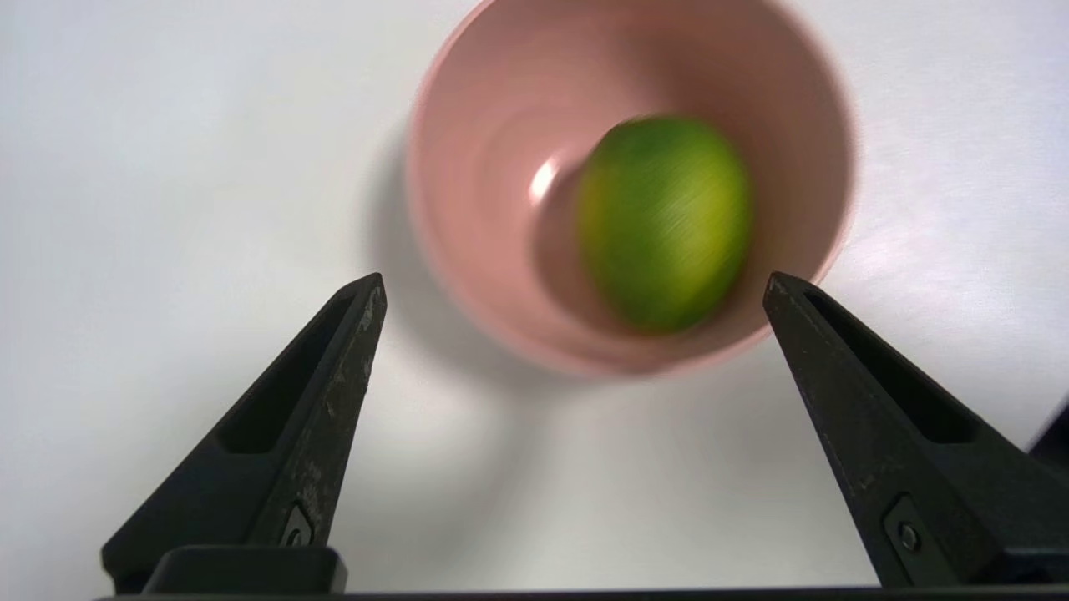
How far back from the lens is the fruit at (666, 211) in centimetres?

18.7cm

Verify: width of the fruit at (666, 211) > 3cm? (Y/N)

Y

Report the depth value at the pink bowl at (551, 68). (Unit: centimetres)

23.1cm

